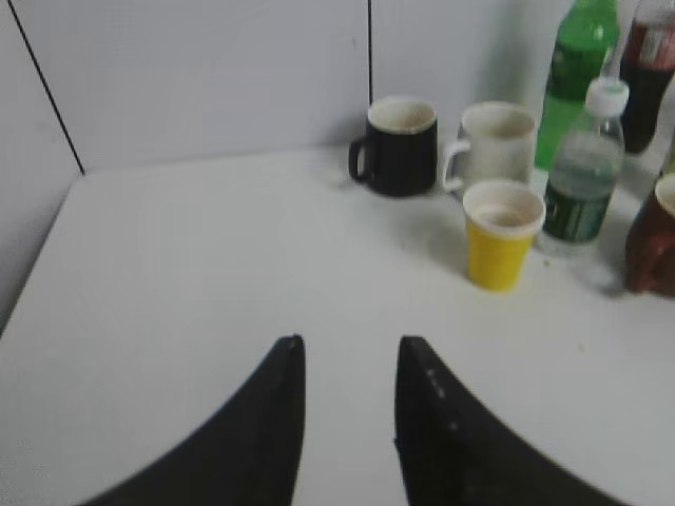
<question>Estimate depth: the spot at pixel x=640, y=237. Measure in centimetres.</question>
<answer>Around 48.7 cm.</answer>
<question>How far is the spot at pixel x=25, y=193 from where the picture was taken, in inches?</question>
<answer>I'd say 23.5 in.</answer>
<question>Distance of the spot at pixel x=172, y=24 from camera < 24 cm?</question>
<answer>no</answer>
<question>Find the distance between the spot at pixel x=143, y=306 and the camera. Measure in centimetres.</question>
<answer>About 50.6 cm from the camera.</answer>
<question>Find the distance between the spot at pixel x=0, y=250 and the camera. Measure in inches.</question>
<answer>Approximately 22.2 in.</answer>
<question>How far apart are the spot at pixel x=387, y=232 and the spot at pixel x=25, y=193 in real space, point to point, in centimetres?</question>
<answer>About 41.4 cm, straight-line.</answer>
